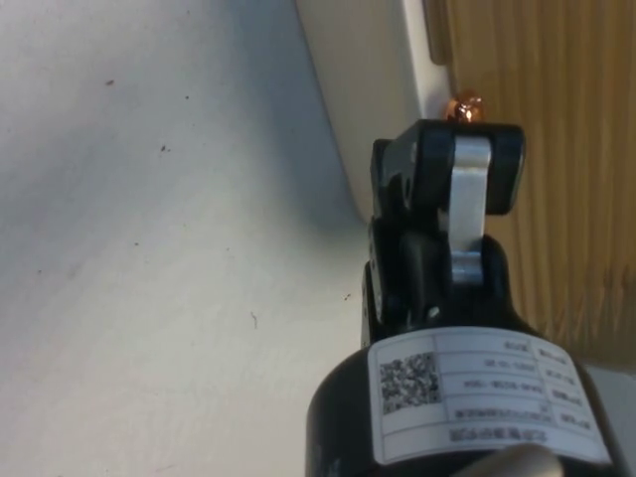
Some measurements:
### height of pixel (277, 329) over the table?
0.0 centimetres

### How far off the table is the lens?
32.0 centimetres

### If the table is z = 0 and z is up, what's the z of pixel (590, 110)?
18.6 centimetres

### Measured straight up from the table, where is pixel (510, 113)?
15.8 centimetres

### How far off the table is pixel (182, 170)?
0.0 centimetres

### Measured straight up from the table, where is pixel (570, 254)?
17.9 centimetres

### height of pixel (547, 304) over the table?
16.8 centimetres

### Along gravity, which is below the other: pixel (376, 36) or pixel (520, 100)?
pixel (376, 36)

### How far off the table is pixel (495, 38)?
15.3 centimetres

